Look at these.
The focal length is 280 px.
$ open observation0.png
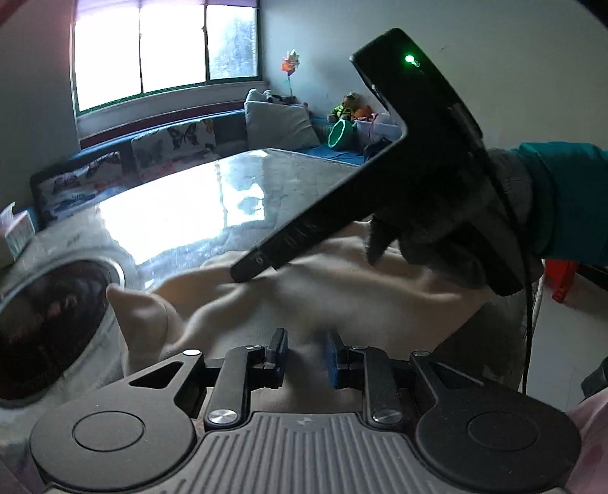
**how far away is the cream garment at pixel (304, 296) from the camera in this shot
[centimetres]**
Somewhere near 19.3 centimeters.

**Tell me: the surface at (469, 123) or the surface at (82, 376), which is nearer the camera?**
It looks like the surface at (469, 123) is nearer.

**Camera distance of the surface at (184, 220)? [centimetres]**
About 36.8 centimeters from the camera.

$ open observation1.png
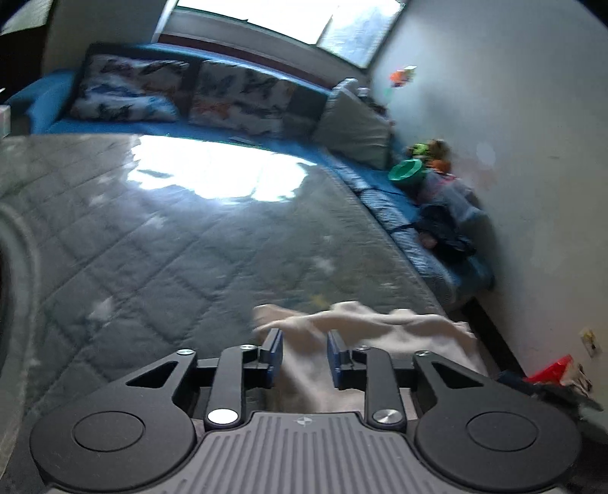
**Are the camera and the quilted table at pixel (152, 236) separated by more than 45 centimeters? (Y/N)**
N

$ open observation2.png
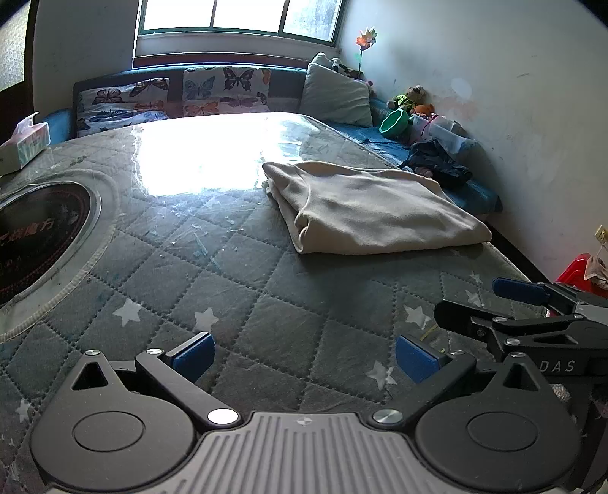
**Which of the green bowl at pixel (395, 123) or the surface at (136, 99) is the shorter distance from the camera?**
The surface at (136, 99).

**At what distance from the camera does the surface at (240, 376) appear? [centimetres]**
That's 16.0 centimeters.

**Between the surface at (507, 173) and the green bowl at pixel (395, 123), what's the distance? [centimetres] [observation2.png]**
Estimated: 85.7 centimeters.

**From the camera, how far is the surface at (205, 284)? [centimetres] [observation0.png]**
Estimated at 20.3 centimeters.

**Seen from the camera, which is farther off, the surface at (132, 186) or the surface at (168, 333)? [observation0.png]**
The surface at (132, 186) is more distant.

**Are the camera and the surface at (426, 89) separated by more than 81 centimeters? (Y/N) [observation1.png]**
Y

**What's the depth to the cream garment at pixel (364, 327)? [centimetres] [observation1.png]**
Its depth is about 23.1 centimeters.

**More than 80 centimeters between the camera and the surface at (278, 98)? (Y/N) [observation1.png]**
Y

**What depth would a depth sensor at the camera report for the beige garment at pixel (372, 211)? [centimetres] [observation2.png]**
Roughly 29.5 centimeters.

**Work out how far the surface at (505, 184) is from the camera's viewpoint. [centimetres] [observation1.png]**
147.0 centimeters from the camera.

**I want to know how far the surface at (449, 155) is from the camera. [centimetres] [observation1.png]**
Looks like 181.9 centimeters.

